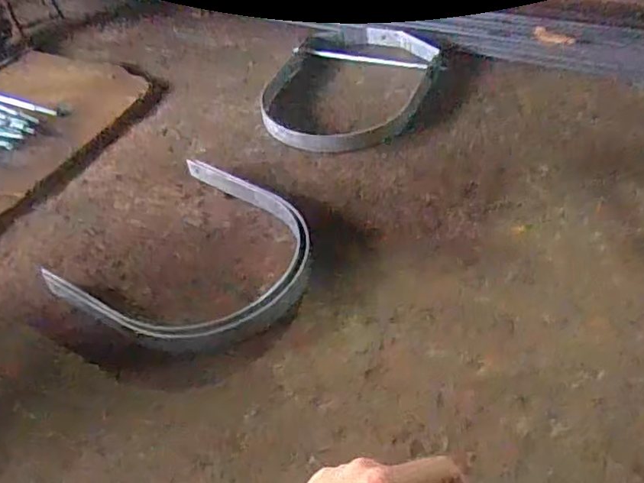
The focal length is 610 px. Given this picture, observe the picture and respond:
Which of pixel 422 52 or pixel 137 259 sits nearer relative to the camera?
pixel 137 259

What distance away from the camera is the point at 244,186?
4.132 ft

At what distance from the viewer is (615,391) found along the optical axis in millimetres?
892

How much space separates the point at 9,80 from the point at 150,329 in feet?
3.628

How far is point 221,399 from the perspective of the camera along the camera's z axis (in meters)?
0.950

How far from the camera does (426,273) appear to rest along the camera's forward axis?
1100mm

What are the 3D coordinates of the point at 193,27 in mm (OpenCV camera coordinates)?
(-388, -647, 1871)

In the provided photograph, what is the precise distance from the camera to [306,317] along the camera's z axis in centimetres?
105.5

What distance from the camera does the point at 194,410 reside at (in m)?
0.938

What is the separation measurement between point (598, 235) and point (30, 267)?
1.111 meters

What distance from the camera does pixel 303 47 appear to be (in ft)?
5.617

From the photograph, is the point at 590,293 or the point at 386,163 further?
the point at 386,163

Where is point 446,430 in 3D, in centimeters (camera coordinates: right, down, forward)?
(17.7, 26.9, 86.1)

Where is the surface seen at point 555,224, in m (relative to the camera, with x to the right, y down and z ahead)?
(0.448, -0.033, 1.155)

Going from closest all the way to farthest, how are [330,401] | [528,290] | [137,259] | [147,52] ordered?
[330,401], [528,290], [137,259], [147,52]

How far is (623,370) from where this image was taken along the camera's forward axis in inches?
35.97

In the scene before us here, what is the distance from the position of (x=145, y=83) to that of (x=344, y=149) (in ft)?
2.100

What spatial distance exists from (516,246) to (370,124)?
19.28 inches

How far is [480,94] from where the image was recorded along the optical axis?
147.8 centimetres

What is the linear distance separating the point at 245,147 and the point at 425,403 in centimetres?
76.6

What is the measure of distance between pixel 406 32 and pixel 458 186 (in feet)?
2.030

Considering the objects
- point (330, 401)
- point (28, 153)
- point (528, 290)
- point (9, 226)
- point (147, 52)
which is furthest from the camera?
point (147, 52)

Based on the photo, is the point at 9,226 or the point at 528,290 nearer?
the point at 528,290
